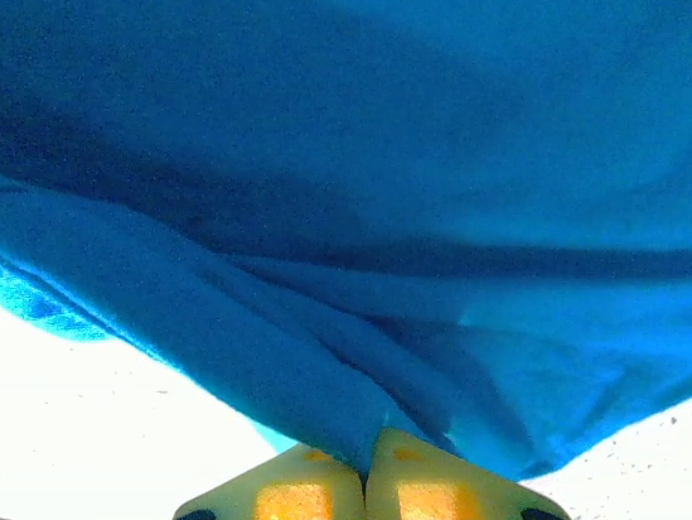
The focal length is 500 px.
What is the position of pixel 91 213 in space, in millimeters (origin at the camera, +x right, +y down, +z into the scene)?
(-59, -11, 115)

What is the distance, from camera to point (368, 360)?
0.150 m

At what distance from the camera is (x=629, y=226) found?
0.457 ft

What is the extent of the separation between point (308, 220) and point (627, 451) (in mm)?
164

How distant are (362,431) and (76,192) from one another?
0.330ft

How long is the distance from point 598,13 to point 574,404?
0.123 metres

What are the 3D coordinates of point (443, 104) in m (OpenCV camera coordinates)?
(0.025, -0.039, 0.125)

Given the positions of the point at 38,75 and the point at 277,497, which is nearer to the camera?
the point at 277,497

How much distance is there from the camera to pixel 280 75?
122 mm

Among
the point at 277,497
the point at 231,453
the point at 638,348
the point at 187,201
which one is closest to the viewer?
the point at 277,497

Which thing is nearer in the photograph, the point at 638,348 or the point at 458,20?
the point at 458,20

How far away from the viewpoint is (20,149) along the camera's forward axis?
129mm

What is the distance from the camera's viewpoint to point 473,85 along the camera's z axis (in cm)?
12.3

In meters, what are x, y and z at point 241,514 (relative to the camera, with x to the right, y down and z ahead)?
(-0.013, 0.033, 0.063)

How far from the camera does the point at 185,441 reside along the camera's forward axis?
7.44 inches

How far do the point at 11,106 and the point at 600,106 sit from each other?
0.149m

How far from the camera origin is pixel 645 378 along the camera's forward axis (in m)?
0.164

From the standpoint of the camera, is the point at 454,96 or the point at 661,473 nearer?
the point at 454,96

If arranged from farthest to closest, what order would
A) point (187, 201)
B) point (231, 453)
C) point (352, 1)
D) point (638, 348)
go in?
point (231, 453)
point (638, 348)
point (187, 201)
point (352, 1)

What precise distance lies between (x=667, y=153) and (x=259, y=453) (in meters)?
0.172

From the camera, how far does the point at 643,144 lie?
13.1 centimetres

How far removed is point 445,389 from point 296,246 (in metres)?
0.069

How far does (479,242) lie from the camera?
0.140 metres
